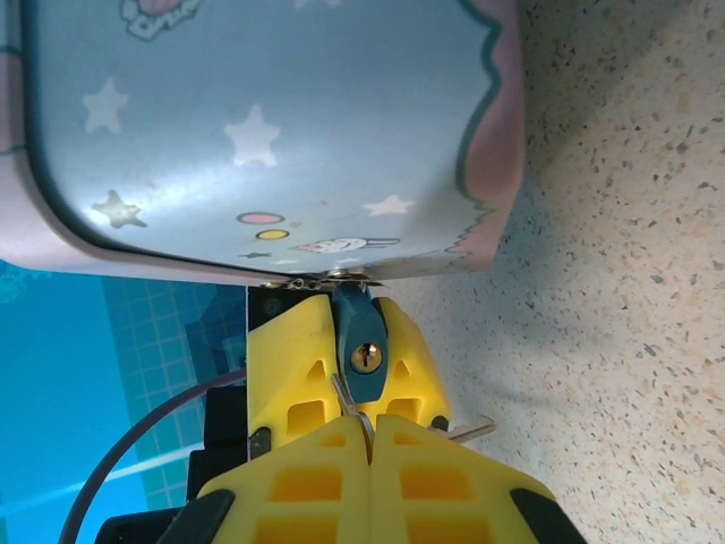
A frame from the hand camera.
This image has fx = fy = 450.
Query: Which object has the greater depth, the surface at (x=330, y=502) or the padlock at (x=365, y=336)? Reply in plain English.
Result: That would be the padlock at (x=365, y=336).
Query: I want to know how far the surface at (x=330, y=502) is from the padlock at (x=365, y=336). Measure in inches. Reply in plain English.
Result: It comes to 2.1 inches.
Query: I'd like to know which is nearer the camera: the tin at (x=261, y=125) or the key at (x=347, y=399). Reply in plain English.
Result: The tin is nearer.
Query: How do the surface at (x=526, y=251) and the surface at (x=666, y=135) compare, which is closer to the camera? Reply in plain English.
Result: The surface at (x=666, y=135) is the nearer one.
